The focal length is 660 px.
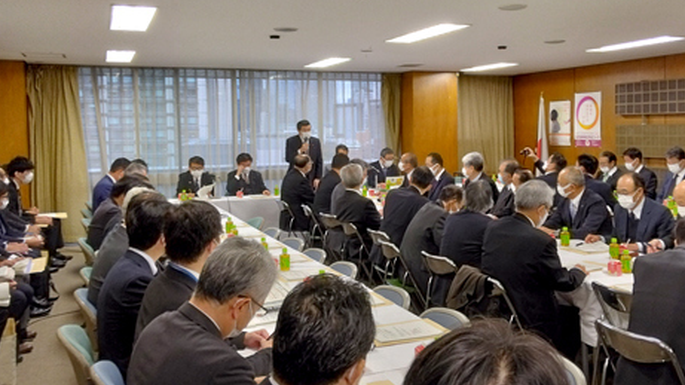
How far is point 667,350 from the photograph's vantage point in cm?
278

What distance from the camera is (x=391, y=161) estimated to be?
36.8 ft

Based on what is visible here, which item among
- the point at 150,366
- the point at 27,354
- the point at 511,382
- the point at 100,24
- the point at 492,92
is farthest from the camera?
the point at 492,92

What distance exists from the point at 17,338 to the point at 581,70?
33.4 feet

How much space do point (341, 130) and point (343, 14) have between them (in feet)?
21.5

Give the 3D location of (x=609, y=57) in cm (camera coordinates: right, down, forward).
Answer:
(429, -217, 1041)

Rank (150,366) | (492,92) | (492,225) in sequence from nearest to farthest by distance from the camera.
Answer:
(150,366)
(492,225)
(492,92)

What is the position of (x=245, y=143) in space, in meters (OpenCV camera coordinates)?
(-1.75, -0.89, 12.17)

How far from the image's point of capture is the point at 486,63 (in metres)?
11.0

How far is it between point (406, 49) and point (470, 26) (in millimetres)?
2147

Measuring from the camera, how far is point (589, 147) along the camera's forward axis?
11.9 m

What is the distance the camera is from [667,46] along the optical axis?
909 cm

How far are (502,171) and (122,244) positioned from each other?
4.93 m

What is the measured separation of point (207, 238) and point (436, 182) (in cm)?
623

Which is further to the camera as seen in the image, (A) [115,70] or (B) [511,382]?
(A) [115,70]

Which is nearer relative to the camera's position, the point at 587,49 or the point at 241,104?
the point at 587,49

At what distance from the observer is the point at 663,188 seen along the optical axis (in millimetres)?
8646

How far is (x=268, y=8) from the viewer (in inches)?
234

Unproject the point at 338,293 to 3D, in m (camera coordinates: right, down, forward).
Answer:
(-0.01, 0.25, 1.62)

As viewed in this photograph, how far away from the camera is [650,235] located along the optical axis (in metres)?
5.10

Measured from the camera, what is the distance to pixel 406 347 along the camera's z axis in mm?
2851

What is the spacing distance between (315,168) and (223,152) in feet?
7.95

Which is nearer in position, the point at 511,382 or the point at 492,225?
the point at 511,382
